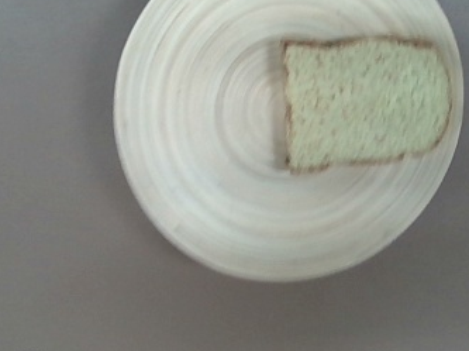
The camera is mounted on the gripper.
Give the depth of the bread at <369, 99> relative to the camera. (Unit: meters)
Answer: 0.472 m
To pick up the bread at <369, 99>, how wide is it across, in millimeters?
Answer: 138 mm
